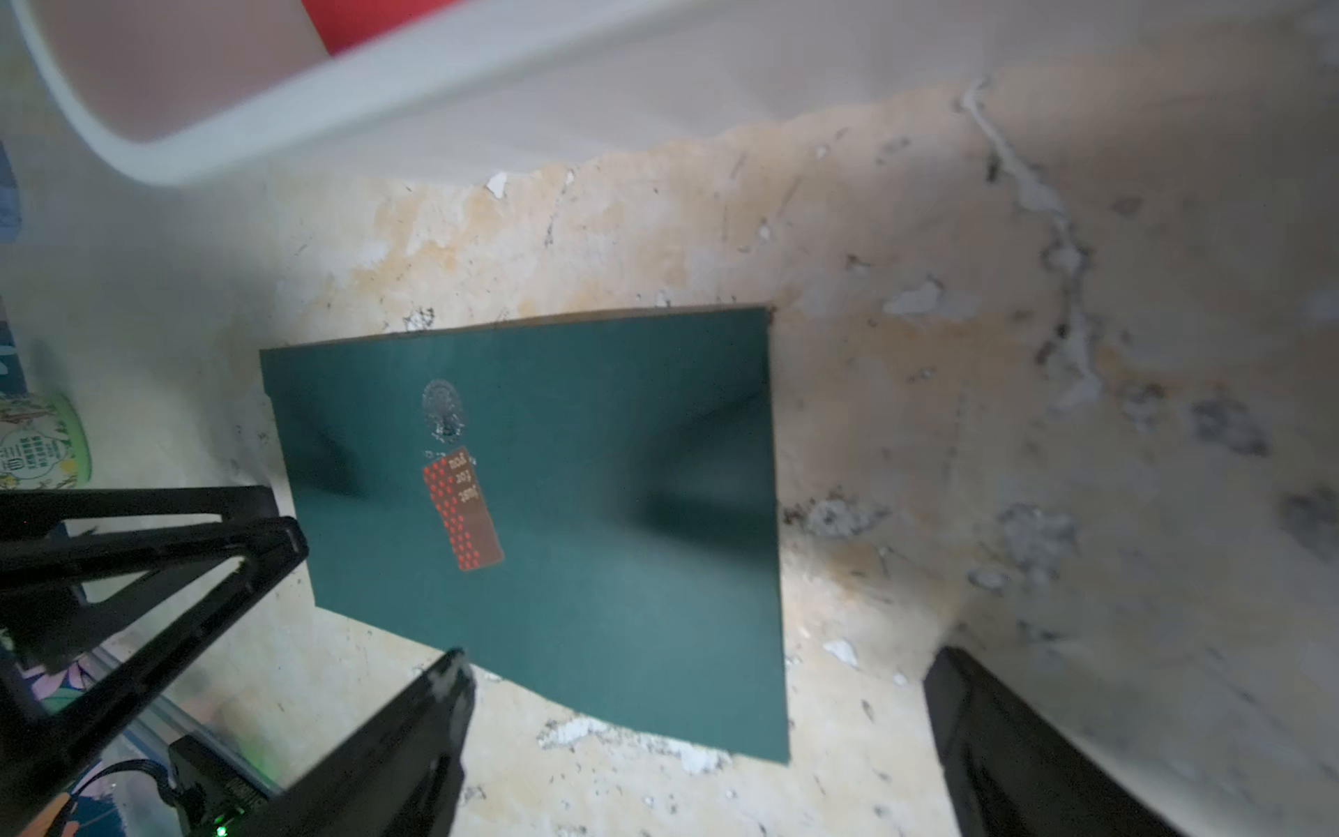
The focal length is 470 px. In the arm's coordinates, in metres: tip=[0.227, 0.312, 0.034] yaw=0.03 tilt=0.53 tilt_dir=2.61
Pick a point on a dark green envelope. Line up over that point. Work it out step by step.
Dark green envelope: at (625, 614)
Spot straight below the gripper: (733, 604)
Error right in the picture: about -0.032 m
Error up in the picture: about -0.012 m
Picture right, in the arm's axes = (cos(yaw), sin(yaw)) = (cos(0.03), sin(0.03)) = (1.000, 0.030)
Picture up, in the arm's axes = (-sin(yaw), cos(yaw)) = (-0.030, 1.000)
Move = error right * picture right + error up * picture up = -0.032 * (1.000, 0.030) + (-0.012) * (-0.030, 1.000) = (-0.032, -0.013) m
Target = tip + move = (0.227, 0.312) + (-0.032, -0.013) = (0.195, 0.299) m
Distance to move = sqrt((-0.032)^2 + (-0.013)^2) = 0.035 m
Lined up before moving (within 0.02 m)? 0.035 >= 0.02, so no
